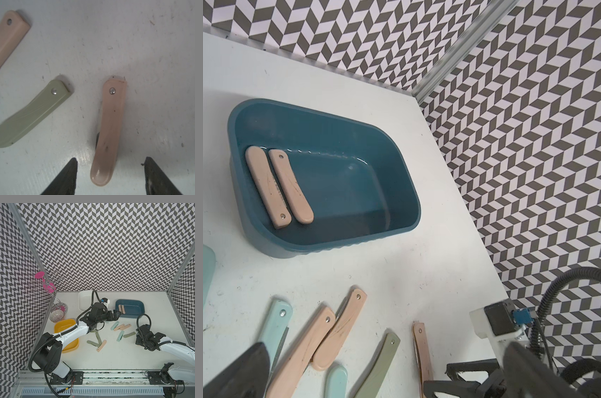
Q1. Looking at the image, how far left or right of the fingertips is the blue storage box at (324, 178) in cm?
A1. 7.7 to the left

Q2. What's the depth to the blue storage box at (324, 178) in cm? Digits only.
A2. 36.1

